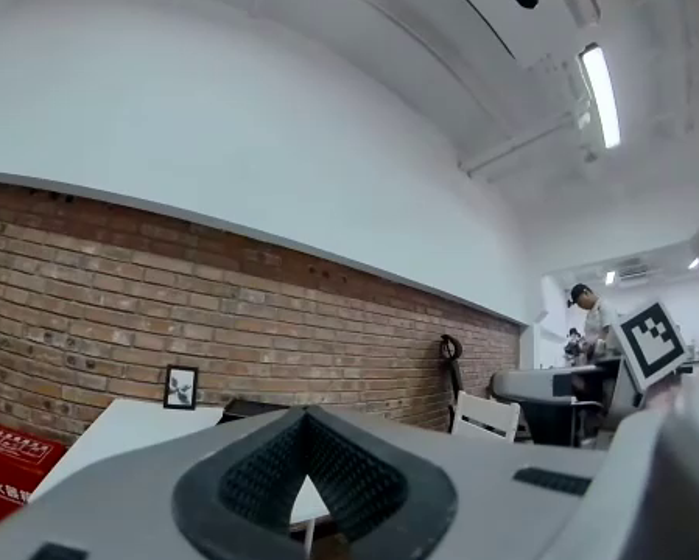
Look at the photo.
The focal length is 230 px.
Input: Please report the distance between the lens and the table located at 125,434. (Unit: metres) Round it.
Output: Approximately 0.33m.
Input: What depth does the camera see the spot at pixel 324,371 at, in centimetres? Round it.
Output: Approximately 102cm.
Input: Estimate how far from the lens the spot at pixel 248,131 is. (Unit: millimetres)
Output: Approximately 852mm.
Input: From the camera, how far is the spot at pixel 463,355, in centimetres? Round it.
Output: Approximately 180cm.
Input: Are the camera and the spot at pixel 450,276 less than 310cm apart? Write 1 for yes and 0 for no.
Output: 1
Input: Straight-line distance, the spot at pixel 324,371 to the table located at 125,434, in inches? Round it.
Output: Approximately 32in.
